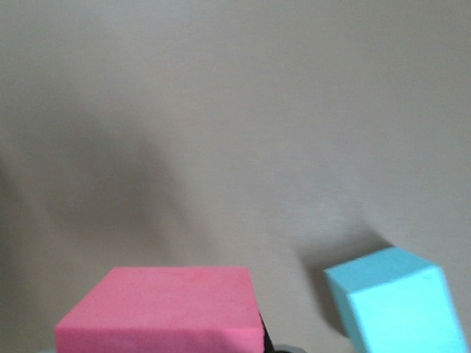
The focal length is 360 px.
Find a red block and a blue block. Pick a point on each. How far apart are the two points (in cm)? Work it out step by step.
Red block: pixel (161, 339), depth ≈ 9.9 cm
Blue block: pixel (391, 294), depth ≈ 22.5 cm
Offset across the image ≈ 13.3 cm
Depth offset = 22.5 - 9.9 = 12.6 cm
Distance = sqrt(offset across the image^2 + depth offset^2) = sqrt(13.3^2 + 12.6^2) = 18.3 cm
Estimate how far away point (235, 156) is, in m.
0.285
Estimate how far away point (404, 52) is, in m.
0.273
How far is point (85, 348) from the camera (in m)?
0.100
